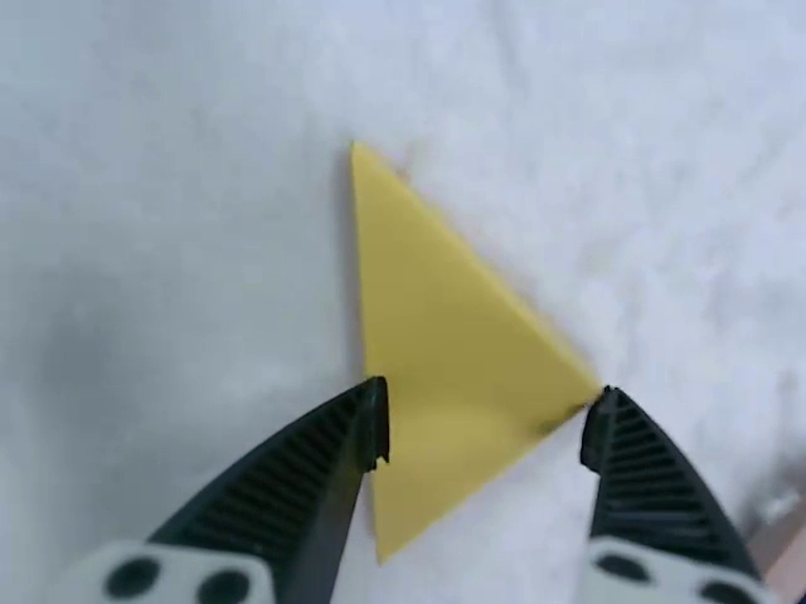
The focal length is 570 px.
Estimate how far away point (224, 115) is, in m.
0.132
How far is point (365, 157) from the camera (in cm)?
12.3
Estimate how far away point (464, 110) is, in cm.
12.1
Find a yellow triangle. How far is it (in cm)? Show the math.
Position in the image: (482, 378)
Endpoints: (364, 352), (560, 339)
Size in pixels = √((560 - 364)² + (352 - 339)²) = 196 px
Actual size ≈ 4.4 cm
Distance = focal length × actual size / size in pixels = 570 × 4.4 / 196 = 12.8 cm
